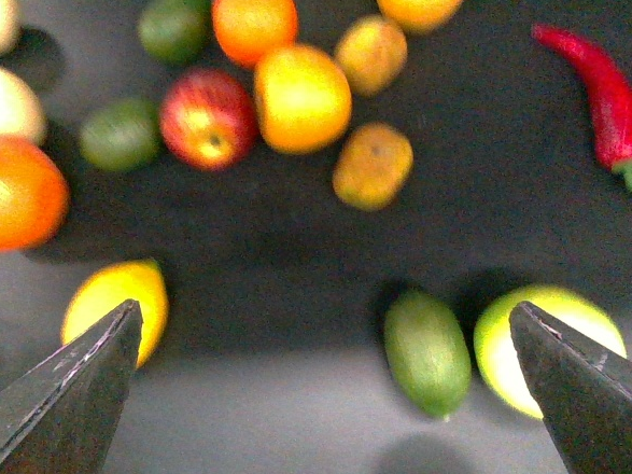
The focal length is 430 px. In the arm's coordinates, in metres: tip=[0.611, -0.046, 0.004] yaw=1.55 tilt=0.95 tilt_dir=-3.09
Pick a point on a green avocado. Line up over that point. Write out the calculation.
Green avocado: at (427, 352)
Where the gripper would land: (326, 382)
Gap right in the image ≈ 0.061 m
Gap up in the image ≈ 0.013 m
Image right, in the arm's axes = (cos(yaw), sin(yaw)) = (cos(1.55), sin(1.55)) = (0.021, 1.000)
Image up, in the arm's axes = (-sin(yaw), cos(yaw)) = (-1.000, 0.021)
Move = gap right × image right + gap up × image up = 0.061 × (0.021, 1.000) + 0.013 × (-1.000, 0.021) = (-0.012, 0.061) m
Goal = tip + move = (0.611, -0.046) + (-0.012, 0.061) = (0.599, 0.015) m
Length of the move = √((-0.012)² + 0.061²) = 0.062 m
Lined up to begin with (within 0.02 m)? 0.062 ≥ 0.02, so no
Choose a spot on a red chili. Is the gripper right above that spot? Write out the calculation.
Red chili: at (599, 86)
Where the gripper would land: (326, 382)
Gap right in the image ≈ 0.221 m
Gap up in the image ≈ 0.217 m
Image right, in the arm's axes = (cos(yaw), sin(yaw)) = (cos(1.55), sin(1.55)) = (0.021, 1.000)
Image up, in the arm's axes = (-sin(yaw), cos(yaw)) = (-1.000, 0.021)
Move = gap right × image right + gap up × image up = 0.221 × (0.021, 1.000) + 0.217 × (-1.000, 0.021) = (-0.212, 0.226) m
Goal = tip + move = (0.611, -0.046) + (-0.212, 0.226) = (0.399, 0.180) m
Length of the move = √((-0.212)² + 0.226²) = 0.310 m
Lined up (within 0.02 m)? 0.310 ≥ 0.02, so no
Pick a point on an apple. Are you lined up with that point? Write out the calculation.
Apple: at (209, 119)
Where the gripper would land: (326, 382)
Gap right in the image ≈ -0.079 m
Gap up in the image ≈ 0.171 m
Image right, in the arm's axes = (cos(yaw), sin(yaw)) = (cos(1.55), sin(1.55)) = (0.021, 1.000)
Image up, in the arm's axes = (-sin(yaw), cos(yaw)) = (-1.000, 0.021)
Move = gap right × image right + gap up × image up = -0.079 × (0.021, 1.000) + 0.171 × (-1.000, 0.021) = (-0.173, -0.075) m
Goal = tip + move = (0.611, -0.046) + (-0.173, -0.075) = (0.438, -0.121) m
Length of the move = √((-0.173)² + (-0.075)²) = 0.189 m
Lined up (within 0.02 m)? 0.189 ≥ 0.02, so no
